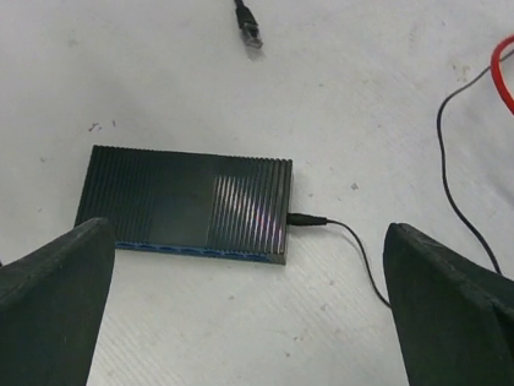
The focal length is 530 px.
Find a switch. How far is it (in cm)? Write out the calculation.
Position in the image: (187, 205)
Opposite edges: (83, 191), (288, 212)
Size in the image = sqrt((288 - 83)^2 + (212 - 191)^2) = 206 px
Actual size ≈ 13.8 cm
Depth = focal length * actual size / size in the image = 530 * 13.8 / 206 = 35.5 cm
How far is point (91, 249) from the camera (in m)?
0.128
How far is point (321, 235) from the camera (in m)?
0.363
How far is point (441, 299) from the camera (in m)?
0.104
